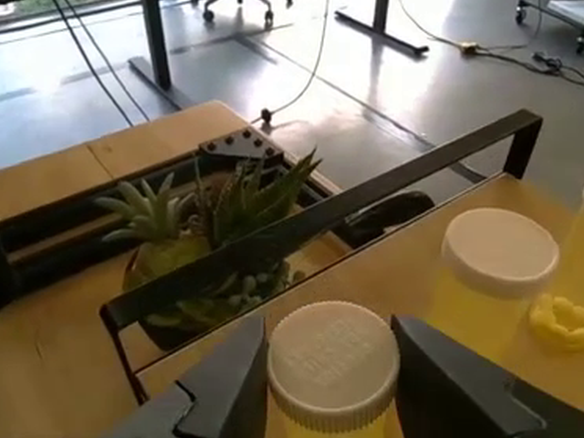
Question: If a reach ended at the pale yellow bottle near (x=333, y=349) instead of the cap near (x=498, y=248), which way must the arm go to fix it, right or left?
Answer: Right

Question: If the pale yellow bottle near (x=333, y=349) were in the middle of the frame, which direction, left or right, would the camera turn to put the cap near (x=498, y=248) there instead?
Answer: Right

